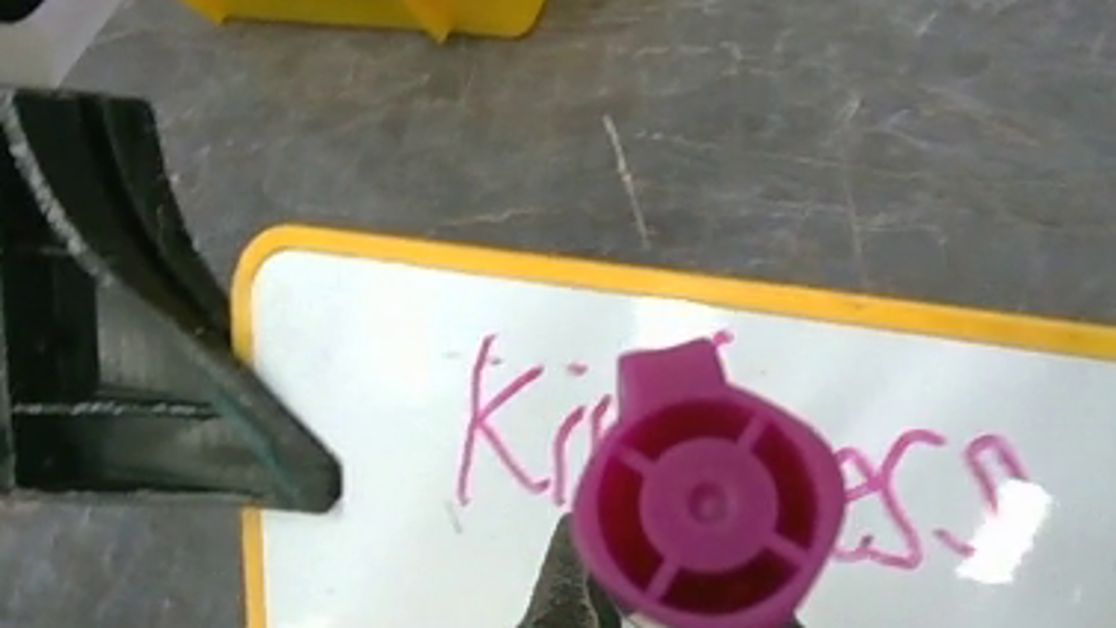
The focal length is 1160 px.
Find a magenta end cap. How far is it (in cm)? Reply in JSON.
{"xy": [711, 502], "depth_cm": 8.1}
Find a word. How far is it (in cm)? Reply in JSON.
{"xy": [883, 537], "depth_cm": 22.7}
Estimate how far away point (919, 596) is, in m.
0.23
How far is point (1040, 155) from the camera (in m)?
0.38
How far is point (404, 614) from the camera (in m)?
0.28
